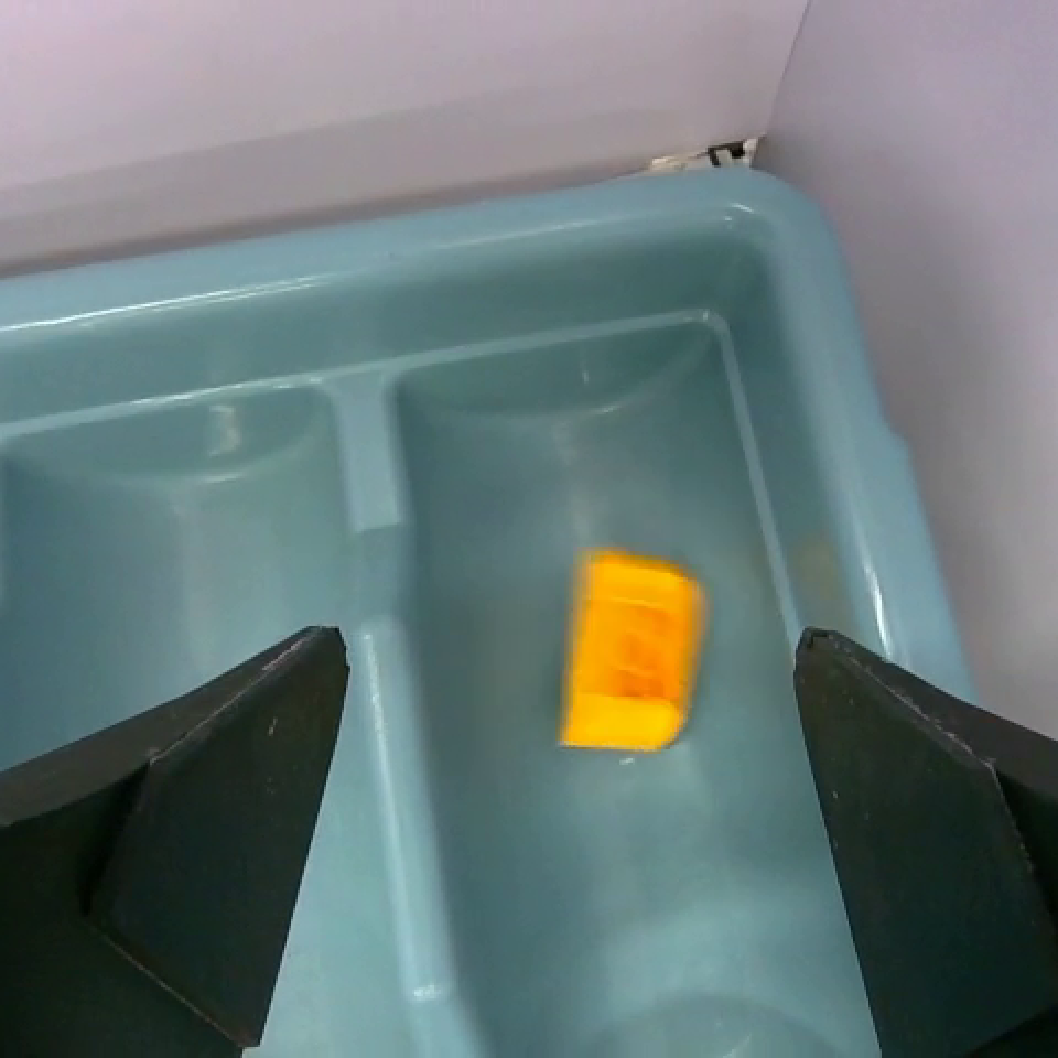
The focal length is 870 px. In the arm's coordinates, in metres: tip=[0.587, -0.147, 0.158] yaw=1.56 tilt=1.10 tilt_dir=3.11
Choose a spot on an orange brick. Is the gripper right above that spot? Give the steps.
Orange brick: at (631, 651)
Going straight down, the gripper lands at: (559, 694)
Gap right in the image ≈ 0.023 m
Gap up in the image ≈ 0.012 m
Image right, in the arm's axes = (cos(yaw), sin(yaw)) = (cos(1.56), sin(1.56)) = (0.011, 1.000)
Image up, in the arm's axes = (-sin(yaw), cos(yaw)) = (-1.000, 0.011)
Move = gap right × image right + gap up × image up = 0.023 × (0.011, 1.000) + 0.012 × (-1.000, 0.011) = (-0.012, 0.023) m
New position = tip + move = (0.587, -0.147) + (-0.012, 0.023) = (0.575, -0.124) m
Length of the move = √((-0.012)² + 0.023²) = 0.026 m
Lined up (within 0.02 m)? 0.026 ≥ 0.02, so no
